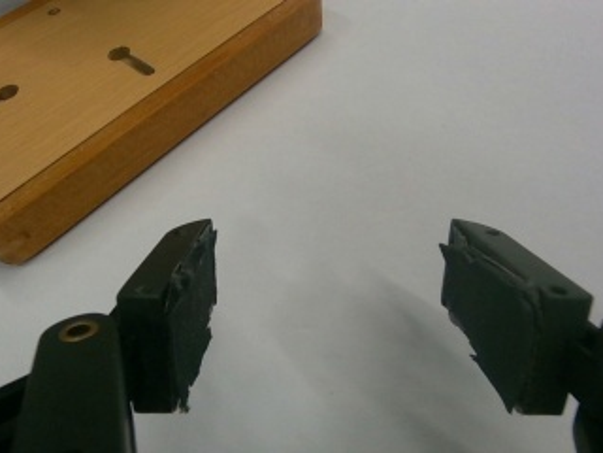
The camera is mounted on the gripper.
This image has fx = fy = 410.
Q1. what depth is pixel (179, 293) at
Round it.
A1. Approx. 0.07 m.

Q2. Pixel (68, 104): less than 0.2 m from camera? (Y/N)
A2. Y.

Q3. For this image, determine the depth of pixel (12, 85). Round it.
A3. Approx. 0.17 m.

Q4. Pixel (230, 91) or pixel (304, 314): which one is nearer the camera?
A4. Pixel (304, 314).

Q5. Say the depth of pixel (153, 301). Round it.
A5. Approx. 0.07 m.

